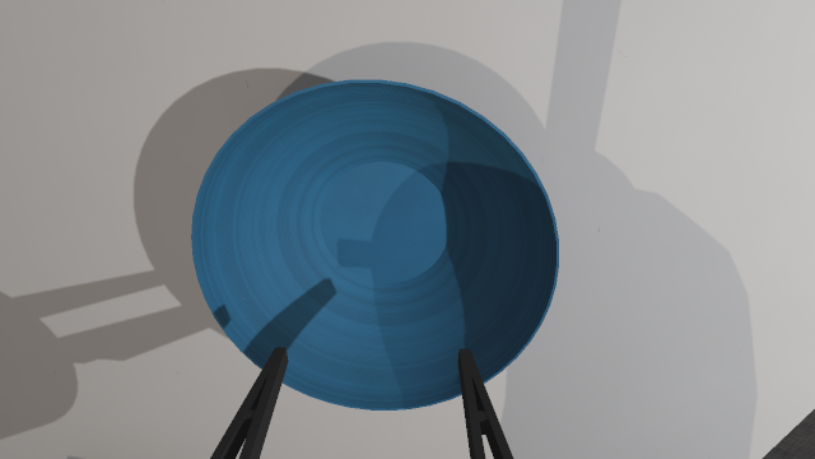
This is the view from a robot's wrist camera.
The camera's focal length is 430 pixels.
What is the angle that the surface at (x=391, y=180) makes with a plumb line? 90 degrees
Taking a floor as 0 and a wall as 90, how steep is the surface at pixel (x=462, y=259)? 41 degrees
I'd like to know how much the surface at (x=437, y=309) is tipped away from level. 43 degrees
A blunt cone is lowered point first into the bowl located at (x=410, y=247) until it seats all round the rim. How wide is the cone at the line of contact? 14.1 cm
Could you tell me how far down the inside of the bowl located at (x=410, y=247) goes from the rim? 4.7 cm
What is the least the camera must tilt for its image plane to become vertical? 67 degrees
